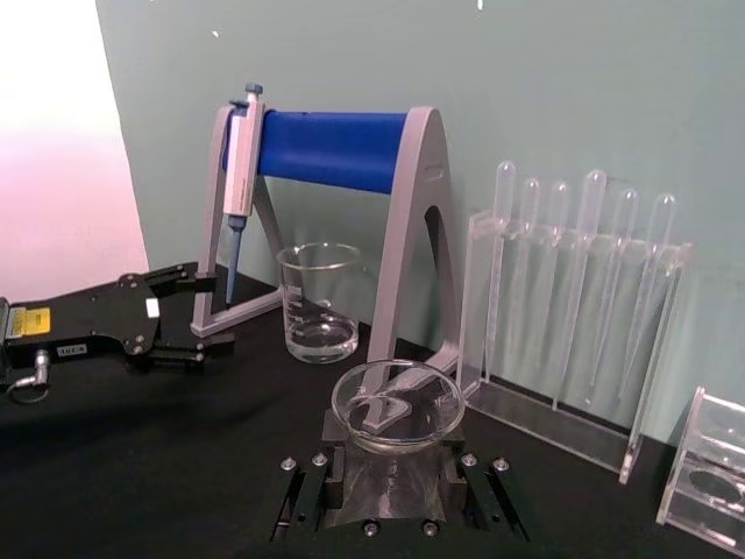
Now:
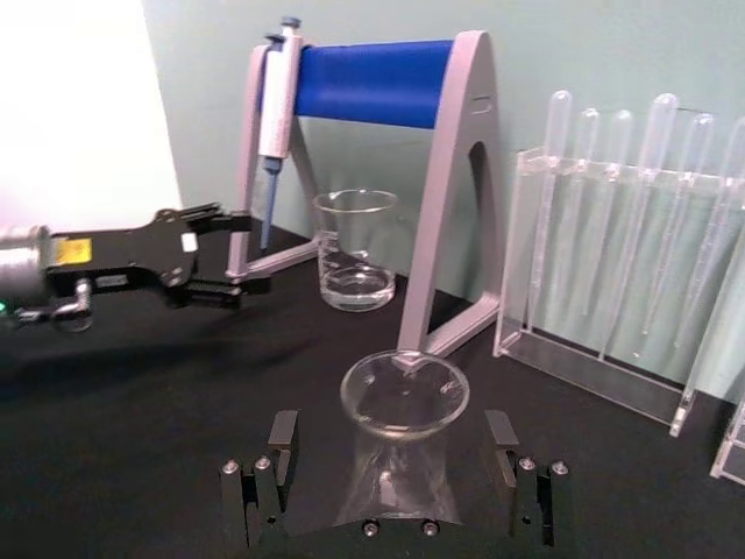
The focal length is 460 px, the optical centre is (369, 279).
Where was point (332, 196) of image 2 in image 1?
[296, 249]
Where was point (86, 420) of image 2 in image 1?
[39, 493]
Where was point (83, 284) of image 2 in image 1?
[42, 356]
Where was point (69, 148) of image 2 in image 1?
[27, 196]
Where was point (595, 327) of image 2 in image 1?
[548, 377]
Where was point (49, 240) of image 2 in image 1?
[7, 311]
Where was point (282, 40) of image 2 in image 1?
[246, 105]
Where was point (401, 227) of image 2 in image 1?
[363, 279]
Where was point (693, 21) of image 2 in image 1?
[615, 106]
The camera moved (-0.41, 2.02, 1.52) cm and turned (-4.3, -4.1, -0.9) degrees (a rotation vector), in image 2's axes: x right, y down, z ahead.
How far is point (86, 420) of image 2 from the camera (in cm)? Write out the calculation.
In image 1: (39, 493)
Lens distortion: small
Corrected for the turn = (39, 493) rotated by (4.3, 4.1, 0.9) degrees = (93, 439)
Shift in y = 439 - 420 = 19 px
Pixels from centre = 439 - 279 = 160 px
Depth = (focal length * move down - pixels from centre * move ahead) / shift = (460 * 2.02 - 160 * 1.52) / 19 = (929.2 - 243.2) / 19 = 686 / 19 = 36.1 cm
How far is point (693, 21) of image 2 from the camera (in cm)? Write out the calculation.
In image 1: (615, 106)
Lens distortion: small
Corrected for the turn = (615, 106) rotated by (4.3, 4.1, 0.9) degrees = (671, 61)
Shift in y = 61 - 21 = 40 px
Pixels from centre = 61 - 279 = -218 px
Depth = (focal length * move down - pixels from centre * move ahead) / shift = (460 * 2.02 - (-218) * 1.52) / 40 = (929.2 - (-331.36)) / 40 = 1260.56 / 40 = 31.5 cm
